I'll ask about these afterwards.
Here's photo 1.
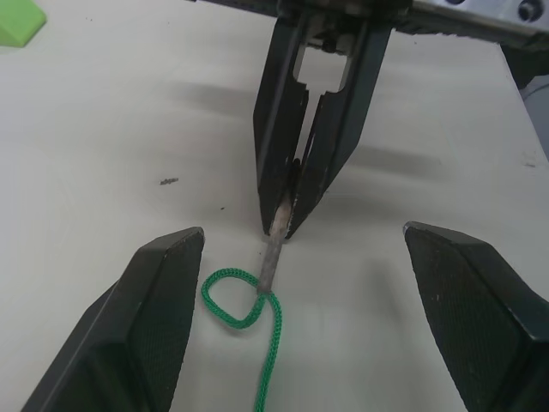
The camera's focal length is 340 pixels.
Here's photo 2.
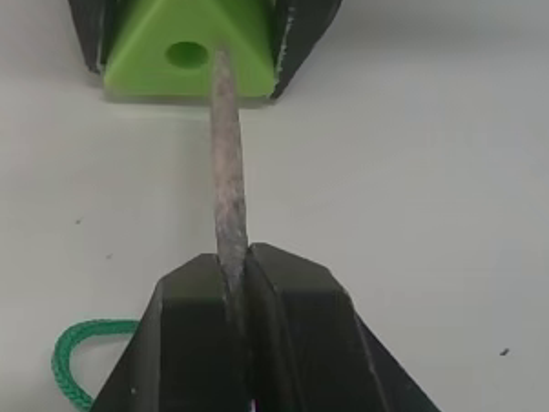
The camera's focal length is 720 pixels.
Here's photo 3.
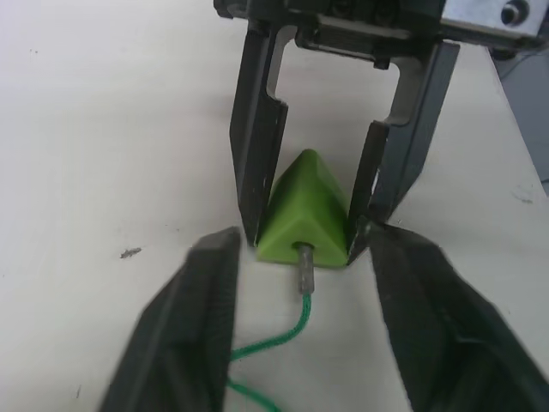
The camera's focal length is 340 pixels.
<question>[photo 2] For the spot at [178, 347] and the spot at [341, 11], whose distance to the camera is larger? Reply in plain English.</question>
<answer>The spot at [341, 11].</answer>
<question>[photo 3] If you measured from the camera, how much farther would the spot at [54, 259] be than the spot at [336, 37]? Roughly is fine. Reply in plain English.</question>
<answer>Looks like 2 cm.</answer>
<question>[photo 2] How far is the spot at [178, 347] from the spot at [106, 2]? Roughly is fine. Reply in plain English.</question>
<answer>Somewhere around 7 cm.</answer>
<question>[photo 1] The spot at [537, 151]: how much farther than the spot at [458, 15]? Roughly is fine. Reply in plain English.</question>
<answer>7 cm farther.</answer>
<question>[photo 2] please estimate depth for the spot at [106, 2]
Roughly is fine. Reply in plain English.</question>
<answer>12 cm from the camera.</answer>
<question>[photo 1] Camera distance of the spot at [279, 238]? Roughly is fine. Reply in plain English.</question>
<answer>11 cm.</answer>
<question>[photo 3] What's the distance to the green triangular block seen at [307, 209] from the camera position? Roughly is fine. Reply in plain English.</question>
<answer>Close to 10 cm.</answer>
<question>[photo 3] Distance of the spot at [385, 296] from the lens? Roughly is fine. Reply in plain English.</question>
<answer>Estimated at 8 cm.</answer>
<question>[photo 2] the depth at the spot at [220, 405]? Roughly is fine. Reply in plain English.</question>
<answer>About 6 cm.</answer>
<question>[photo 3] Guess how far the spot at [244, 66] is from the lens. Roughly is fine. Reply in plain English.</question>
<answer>It's roughly 10 cm from the lens.</answer>
